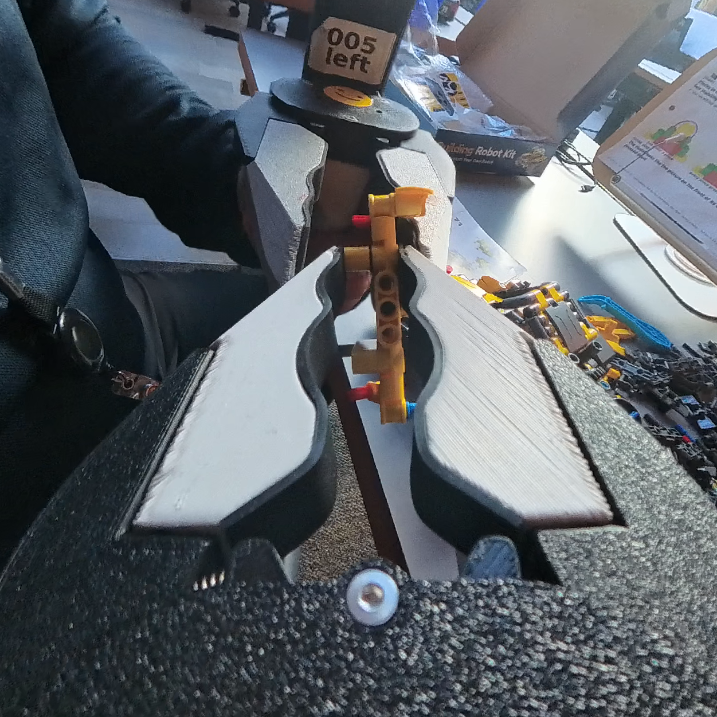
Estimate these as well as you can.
Query: Where along the depth axis is the cardboard box at pixel x=569, y=20, counting from the camera?
Result: roughly 0.662 meters
Query: I want to know how far the surface at x=92, y=218 is from the camera.
Result: roughly 1.338 meters
Query: Which of the surface at x=540, y=500 or the surface at x=92, y=308 is the shorter distance from the camera?
Result: the surface at x=540, y=500
Query: Is the surface at x=584, y=91 nearer than 1.1 meters to the camera or not? Return a boolean.
Result: true
Query: For this image, determine the depth of the surface at x=694, y=49.
Result: roughly 3.238 meters
Query: Need the closer of the surface at x=553, y=210 and the surface at x=117, y=2 to the camera.
Result: the surface at x=553, y=210
Query: Please give distance of the surface at x=540, y=500 from the cardboard box at pixel x=569, y=20.
Result: roughly 0.880 meters
Query: What's the 3D distance the surface at x=584, y=91 to the surface at x=694, y=49?
Result: roughly 4.115 meters
